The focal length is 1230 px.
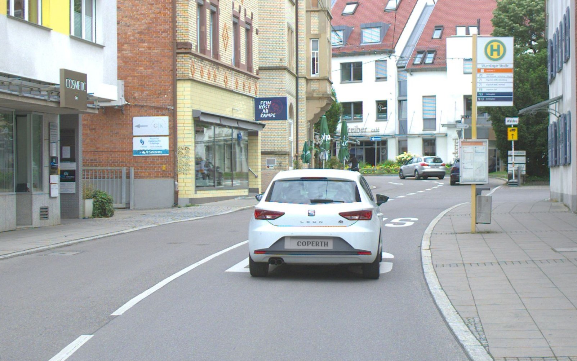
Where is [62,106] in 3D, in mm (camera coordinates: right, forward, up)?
(-4866, 26533, 1580)

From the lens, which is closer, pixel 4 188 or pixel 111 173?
pixel 4 188

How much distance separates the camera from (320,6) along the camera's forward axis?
60843 millimetres

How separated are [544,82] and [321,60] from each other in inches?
432

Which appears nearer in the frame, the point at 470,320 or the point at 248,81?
the point at 470,320

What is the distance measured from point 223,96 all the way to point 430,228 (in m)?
16.2

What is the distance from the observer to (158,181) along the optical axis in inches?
1570

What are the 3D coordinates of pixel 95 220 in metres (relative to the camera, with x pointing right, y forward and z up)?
(-4.68, 29.89, -0.97)

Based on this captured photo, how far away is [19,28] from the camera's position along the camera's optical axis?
25718mm

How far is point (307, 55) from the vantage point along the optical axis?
195 feet

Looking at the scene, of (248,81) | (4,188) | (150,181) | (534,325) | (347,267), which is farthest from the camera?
(248,81)

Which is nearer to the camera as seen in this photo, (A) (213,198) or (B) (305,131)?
(A) (213,198)

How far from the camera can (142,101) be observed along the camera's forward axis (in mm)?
39993

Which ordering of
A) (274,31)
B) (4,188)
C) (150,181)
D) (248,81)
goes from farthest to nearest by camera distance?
(274,31)
(248,81)
(150,181)
(4,188)

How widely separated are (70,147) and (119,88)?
12.2 ft

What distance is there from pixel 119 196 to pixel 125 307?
21100 mm

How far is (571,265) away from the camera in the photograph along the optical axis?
17.3 m

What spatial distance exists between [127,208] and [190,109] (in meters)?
6.20

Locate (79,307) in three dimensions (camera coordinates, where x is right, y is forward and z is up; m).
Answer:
(-2.23, 13.12, -1.34)

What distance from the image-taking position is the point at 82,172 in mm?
32629

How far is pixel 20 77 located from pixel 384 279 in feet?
41.8

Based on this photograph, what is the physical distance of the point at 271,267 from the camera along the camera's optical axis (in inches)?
623

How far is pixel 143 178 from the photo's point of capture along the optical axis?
39.8 meters
